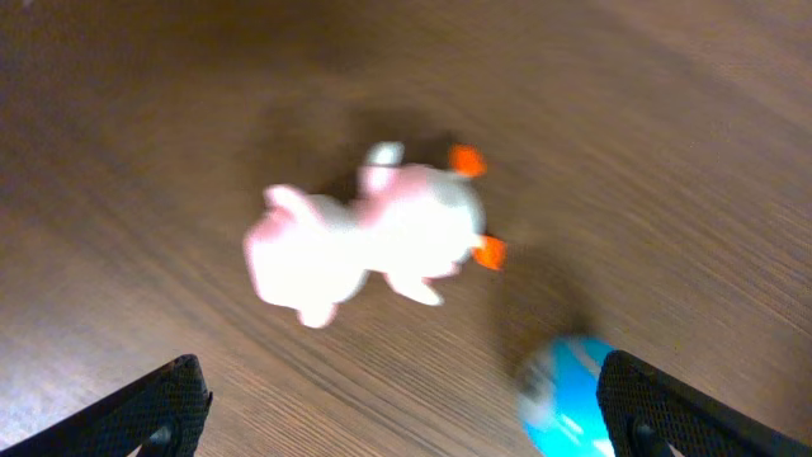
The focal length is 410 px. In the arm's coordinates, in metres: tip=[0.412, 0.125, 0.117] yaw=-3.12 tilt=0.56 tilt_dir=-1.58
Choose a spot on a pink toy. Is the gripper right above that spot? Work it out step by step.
Pink toy: at (407, 235)
Going straight down, the gripper lands at: (400, 317)
Gap right in the image ≈ 0.003 m
Gap up in the image ≈ 0.040 m
Image right, in the arm's axes = (cos(yaw), sin(yaw)) = (cos(-3.12), sin(-3.12)) = (-1.000, -0.022)
Image up, in the arm's axes = (-sin(yaw), cos(yaw)) = (0.022, -1.000)
Move = gap right · image right + gap up · image up = 0.003 · (-1.000, -0.022) + 0.040 · (0.022, -1.000) = (-0.002, -0.040) m
Target = tip + move = (0.412, 0.125) + (-0.002, -0.040) = (0.410, 0.085) m
Length of the move = √((-0.002)² + (-0.040)²) = 0.040 m
Lined up (within 0.02 m)? 0.040 ≥ 0.02, so no
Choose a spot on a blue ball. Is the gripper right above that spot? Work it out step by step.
Blue ball: at (560, 410)
Going straight down, the gripper lands at: (400, 317)
Gap right in the image ≈ 0.066 m
Gap up in the image ≈ -0.033 m
Image right, in the arm's axes = (cos(yaw), sin(yaw)) = (cos(-3.12), sin(-3.12)) = (-1.000, -0.022)
Image up, in the arm's axes = (-sin(yaw), cos(yaw)) = (0.022, -1.000)
Move = gap right · image right + gap up · image up = 0.066 · (-1.000, -0.022) + (-0.033) · (0.022, -1.000) = (-0.067, 0.032) m
Target = tip + move = (0.412, 0.125) + (-0.067, 0.032) = (0.345, 0.157) m
Length of the move = √((-0.067)² + 0.032²) = 0.074 m
Lined up (within 0.02 m)? 0.074 ≥ 0.02, so no
